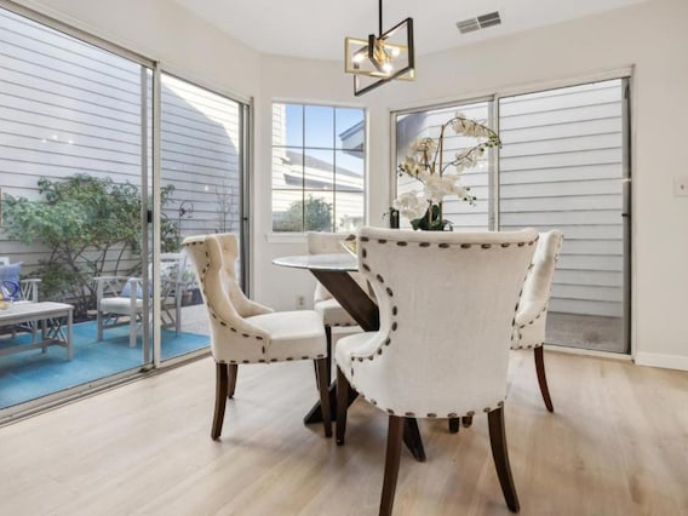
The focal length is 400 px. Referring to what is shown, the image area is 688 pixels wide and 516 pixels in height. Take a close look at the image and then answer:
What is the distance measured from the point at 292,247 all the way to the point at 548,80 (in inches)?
102

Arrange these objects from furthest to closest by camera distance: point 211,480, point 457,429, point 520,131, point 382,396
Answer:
point 520,131 → point 457,429 → point 211,480 → point 382,396

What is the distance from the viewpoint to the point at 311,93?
3862mm

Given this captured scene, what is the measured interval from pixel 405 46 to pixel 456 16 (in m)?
1.25

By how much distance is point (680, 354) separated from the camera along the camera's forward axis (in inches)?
115

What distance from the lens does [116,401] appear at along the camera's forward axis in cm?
224

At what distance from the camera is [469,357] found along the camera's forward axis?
4.02 feet

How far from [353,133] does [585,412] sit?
10.0ft

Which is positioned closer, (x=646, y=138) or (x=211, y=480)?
(x=211, y=480)

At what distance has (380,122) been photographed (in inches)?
156

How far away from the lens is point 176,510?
1336mm

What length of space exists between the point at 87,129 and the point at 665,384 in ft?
12.9

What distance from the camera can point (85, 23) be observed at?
2273 millimetres

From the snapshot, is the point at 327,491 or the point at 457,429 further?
the point at 457,429

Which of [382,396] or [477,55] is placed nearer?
[382,396]

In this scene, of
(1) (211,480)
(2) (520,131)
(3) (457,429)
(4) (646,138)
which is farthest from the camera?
(2) (520,131)

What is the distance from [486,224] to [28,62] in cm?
351

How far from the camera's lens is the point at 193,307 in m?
3.09

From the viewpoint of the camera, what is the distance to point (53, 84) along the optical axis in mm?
2227

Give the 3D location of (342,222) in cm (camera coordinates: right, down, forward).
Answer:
(-2, -36, 404)

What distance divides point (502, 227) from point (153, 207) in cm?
287

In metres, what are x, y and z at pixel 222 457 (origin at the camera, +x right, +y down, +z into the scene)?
(-0.51, 0.84, 1.67)

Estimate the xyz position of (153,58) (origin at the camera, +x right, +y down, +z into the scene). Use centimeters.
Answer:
(-132, -137, 271)
